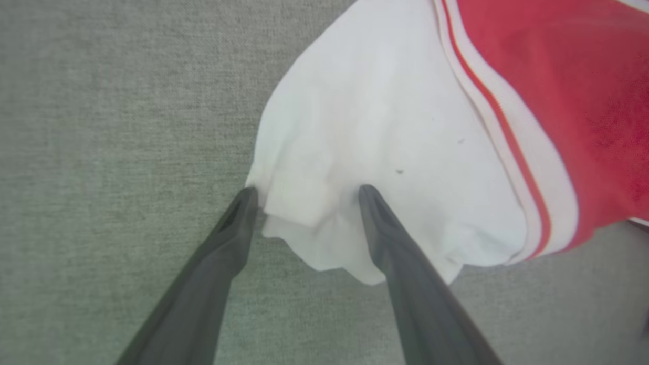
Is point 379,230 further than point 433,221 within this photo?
No

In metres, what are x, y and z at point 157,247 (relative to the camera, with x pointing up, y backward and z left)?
(-0.025, -0.097, 0.064)

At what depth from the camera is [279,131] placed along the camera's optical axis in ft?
0.34

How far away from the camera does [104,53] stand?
0.09m

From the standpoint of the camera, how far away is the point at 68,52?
0.09 m

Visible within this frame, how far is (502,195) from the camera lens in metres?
0.12

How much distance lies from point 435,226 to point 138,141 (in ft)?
0.42

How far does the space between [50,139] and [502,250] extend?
194 mm

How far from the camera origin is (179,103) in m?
0.10

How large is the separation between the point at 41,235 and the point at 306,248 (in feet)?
0.33

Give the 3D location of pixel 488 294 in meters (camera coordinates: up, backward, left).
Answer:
(-0.056, -0.128, -0.082)

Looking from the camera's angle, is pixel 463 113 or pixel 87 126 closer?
pixel 87 126

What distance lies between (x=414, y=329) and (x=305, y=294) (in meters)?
0.06

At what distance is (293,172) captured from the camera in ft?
0.34

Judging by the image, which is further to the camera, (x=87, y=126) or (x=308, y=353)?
(x=308, y=353)

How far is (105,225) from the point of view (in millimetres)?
93

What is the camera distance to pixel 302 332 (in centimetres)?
11.1

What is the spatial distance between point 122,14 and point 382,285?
156 millimetres

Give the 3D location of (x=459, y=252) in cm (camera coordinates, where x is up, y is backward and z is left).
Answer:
(-3.2, -11.7, -6.1)

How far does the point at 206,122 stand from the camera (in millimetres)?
99

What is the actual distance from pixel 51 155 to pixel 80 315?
6.2cm
